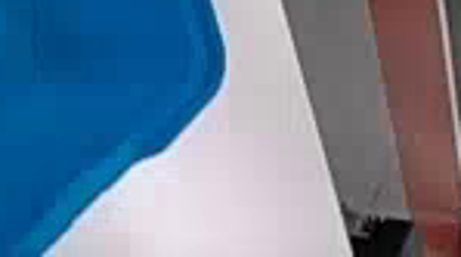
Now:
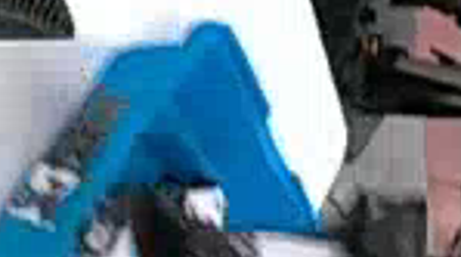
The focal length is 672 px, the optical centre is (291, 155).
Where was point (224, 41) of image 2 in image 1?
out of view
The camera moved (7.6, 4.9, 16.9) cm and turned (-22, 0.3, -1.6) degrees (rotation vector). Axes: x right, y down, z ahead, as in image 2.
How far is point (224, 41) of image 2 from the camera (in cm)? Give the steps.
Same point in image 1: out of view, so can't triangulate
Depth by eye ~ 41.6 cm
